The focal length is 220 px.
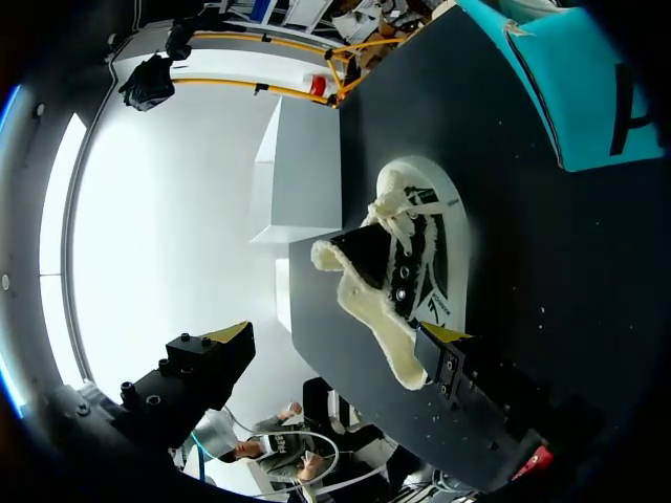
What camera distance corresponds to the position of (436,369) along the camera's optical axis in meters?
0.082

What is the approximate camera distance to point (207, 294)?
4.265 ft

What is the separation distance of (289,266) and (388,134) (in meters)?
0.572

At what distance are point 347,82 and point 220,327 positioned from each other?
7.425 ft

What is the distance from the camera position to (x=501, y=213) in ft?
0.538

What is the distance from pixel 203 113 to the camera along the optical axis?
49.78 inches

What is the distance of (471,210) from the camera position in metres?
0.195

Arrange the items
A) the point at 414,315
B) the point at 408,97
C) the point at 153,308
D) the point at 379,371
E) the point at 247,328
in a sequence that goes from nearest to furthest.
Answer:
the point at 247,328, the point at 414,315, the point at 408,97, the point at 379,371, the point at 153,308

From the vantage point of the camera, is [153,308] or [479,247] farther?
[153,308]

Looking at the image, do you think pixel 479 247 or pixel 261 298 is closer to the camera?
pixel 479 247

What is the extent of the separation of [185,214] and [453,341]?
63.58 inches

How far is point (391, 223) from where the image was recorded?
189mm

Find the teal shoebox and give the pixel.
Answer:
(566, 94)

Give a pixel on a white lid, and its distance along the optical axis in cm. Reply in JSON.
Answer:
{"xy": [305, 169], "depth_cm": 40.3}

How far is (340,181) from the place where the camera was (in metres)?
0.438

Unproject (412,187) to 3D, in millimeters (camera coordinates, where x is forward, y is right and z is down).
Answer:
(201, 73, -61)

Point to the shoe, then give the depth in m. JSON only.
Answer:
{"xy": [411, 263], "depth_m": 0.180}

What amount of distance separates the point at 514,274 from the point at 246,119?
1.882 meters

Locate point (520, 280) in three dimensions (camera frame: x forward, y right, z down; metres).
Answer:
(0.146, 0.163, 0.028)

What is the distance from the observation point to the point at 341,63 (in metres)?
1.558
